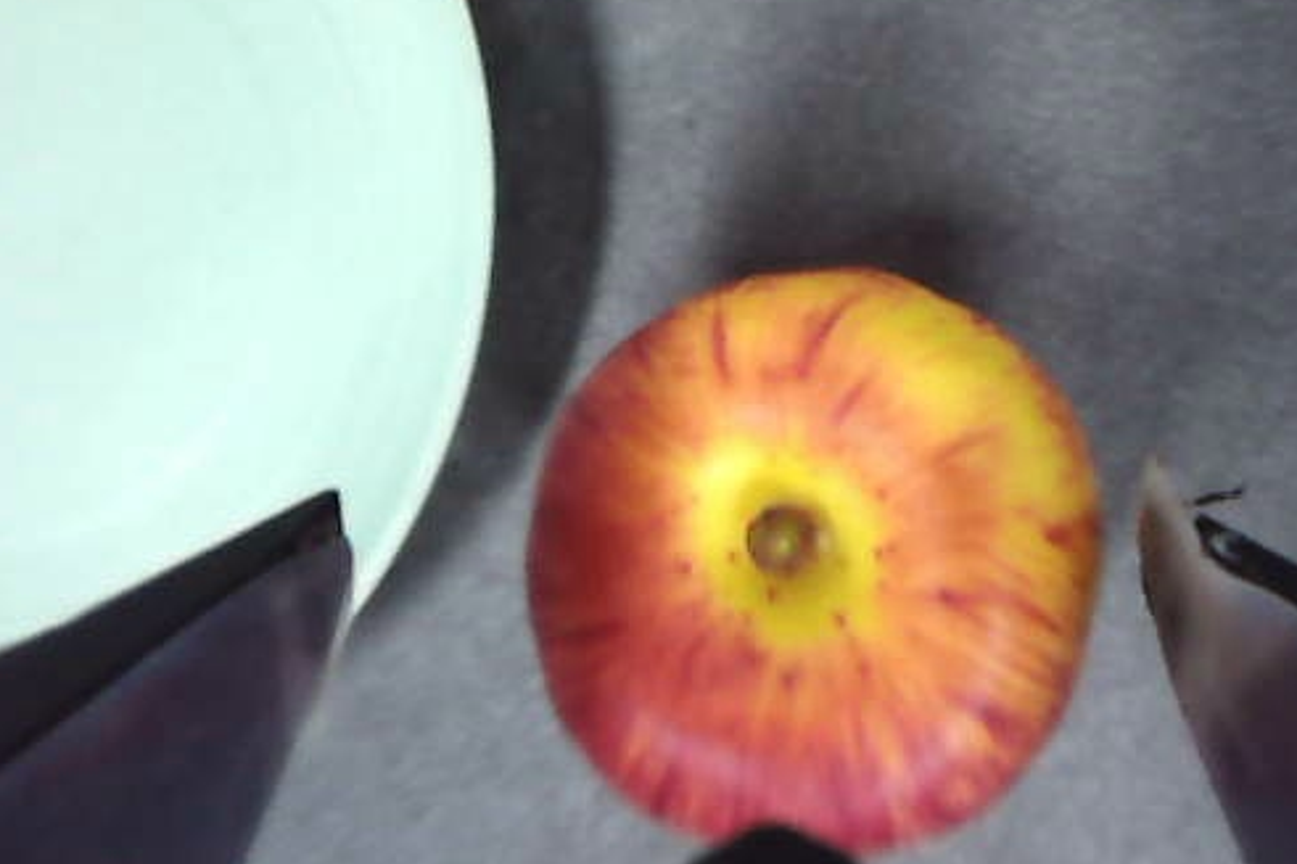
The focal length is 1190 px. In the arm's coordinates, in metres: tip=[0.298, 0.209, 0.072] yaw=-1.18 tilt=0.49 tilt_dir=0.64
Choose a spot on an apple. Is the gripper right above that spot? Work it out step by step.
Apple: at (812, 550)
Where the gripper would land: (754, 524)
Gap right in the image ≈ 0.006 m
Gap up in the image ≈ -0.003 m
Image right, in the arm's axes = (cos(yaw), sin(yaw)) = (cos(-1.18), sin(-1.18)) = (0.381, -0.925)
Image up, in the arm's axes = (-sin(yaw), cos(yaw)) = (0.925, 0.381)
Move = gap right × image right + gap up × image up = 0.006 × (0.381, -0.925) + (-0.003) × (0.925, 0.381) = (0.000, -0.007) m
New position = tip + move = (0.298, 0.209) + (0.000, -0.007) = (0.298, 0.202) m
Distance to move = √(0.000² + (-0.007)²) = 0.007 m
Lined up (within 0.02 m)? 0.007 < 0.02, so yes
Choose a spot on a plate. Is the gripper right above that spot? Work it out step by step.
Plate: at (128, 165)
Where the gripper would land: (754, 524)
Gap right in the image ≈ -0.115 m
Gap up in the image ≈ 0.054 m
Image right, in the arm's axes = (cos(yaw), sin(yaw)) = (cos(-1.18), sin(-1.18)) = (0.381, -0.925)
Image up, in the arm's axes = (-sin(yaw), cos(yaw)) = (0.925, 0.381)
Move = gap right × image right + gap up × image up = -0.115 × (0.381, -0.925) + 0.054 × (0.925, 0.381) = (0.006, 0.127) m
New position = tip + move = (0.298, 0.209) + (0.006, 0.127) = (0.304, 0.336) m
Distance to move = √(0.006² + 0.127²) = 0.127 m
Lined up (within 0.02 m)? 0.127 ≥ 0.02, so no
